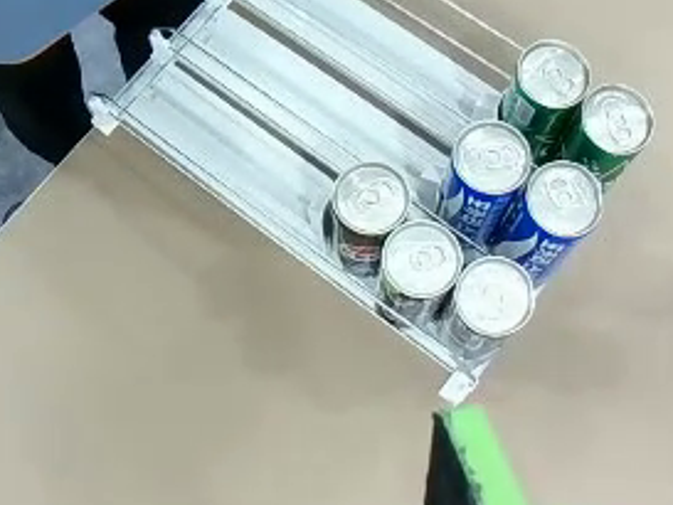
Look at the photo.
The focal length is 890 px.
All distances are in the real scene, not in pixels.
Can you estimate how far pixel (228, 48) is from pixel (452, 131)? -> ~20.4 cm
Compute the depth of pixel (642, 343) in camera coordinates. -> I'd estimate 68.2 cm.
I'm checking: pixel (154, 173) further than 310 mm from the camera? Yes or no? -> Yes.
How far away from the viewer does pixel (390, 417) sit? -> 66.7 cm or so.
